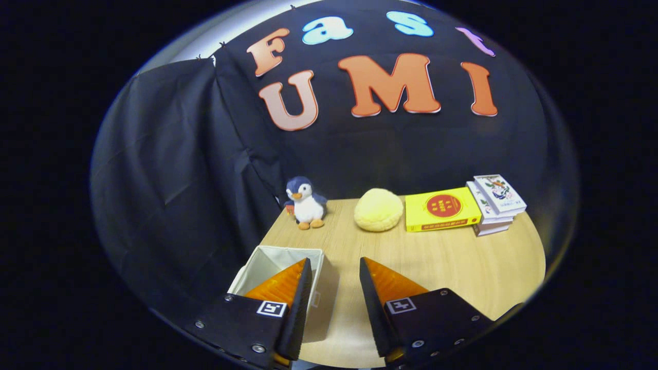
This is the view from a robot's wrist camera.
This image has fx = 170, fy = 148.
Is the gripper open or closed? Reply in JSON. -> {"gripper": "open"}
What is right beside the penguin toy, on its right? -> A fluffy pale yellow ball is to the right of the penguin toy.
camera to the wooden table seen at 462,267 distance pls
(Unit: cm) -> 32.2
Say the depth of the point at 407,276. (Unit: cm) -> 37.2
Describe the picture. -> A two-fingered gripper with orange inner surfaces faces a wooden table holding a plush penguin, a fluffy yellow ball, a yellow box, a stack of book-like items and a white bin, with letters reading "Fast UMI" on a dark curtain behind.
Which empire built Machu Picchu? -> The Inca Empire built Machu Picchu in the 15th century.
